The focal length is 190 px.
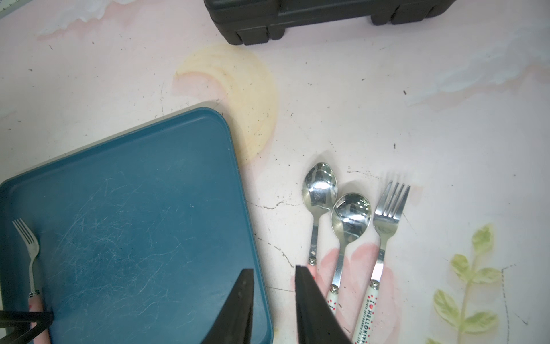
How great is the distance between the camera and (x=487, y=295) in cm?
17.8

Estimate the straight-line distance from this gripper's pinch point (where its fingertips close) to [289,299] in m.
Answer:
0.144

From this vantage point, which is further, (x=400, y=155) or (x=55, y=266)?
(x=55, y=266)

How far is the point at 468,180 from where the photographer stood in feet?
0.610

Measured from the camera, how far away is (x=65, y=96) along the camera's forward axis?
286 millimetres

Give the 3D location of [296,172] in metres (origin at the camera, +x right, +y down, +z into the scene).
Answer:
(0.027, 0.004, 0.217)

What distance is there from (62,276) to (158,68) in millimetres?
295

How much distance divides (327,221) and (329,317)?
151 mm

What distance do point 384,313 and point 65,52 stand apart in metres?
0.530

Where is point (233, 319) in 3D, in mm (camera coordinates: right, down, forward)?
(-13, 46, 64)

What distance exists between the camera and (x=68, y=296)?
259 millimetres

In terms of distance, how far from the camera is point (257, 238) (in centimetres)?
22.1

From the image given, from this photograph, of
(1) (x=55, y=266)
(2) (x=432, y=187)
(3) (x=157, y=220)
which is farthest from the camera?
(1) (x=55, y=266)

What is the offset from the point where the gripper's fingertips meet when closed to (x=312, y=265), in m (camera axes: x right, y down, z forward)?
(0.043, 0.046, 0.111)

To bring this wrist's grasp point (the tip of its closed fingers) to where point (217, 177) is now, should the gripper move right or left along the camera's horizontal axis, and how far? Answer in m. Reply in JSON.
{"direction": "left", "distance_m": 0.066}

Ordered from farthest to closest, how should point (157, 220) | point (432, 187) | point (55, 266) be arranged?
1. point (55, 266)
2. point (157, 220)
3. point (432, 187)

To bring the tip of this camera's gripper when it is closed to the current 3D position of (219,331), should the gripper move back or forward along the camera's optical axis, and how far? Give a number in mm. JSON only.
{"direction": "back", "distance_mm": 35}

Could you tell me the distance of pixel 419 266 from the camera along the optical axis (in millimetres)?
190

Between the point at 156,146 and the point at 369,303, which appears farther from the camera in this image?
the point at 156,146

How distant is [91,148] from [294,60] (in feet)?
0.932

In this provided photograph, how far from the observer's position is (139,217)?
0.806 feet

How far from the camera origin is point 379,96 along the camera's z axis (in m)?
0.204

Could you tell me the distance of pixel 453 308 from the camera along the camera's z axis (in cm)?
18.3

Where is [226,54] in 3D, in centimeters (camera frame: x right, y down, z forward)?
(-5.8, -13.4, 24.1)

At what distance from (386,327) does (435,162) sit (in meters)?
0.162

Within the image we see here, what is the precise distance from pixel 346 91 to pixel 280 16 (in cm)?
9.7
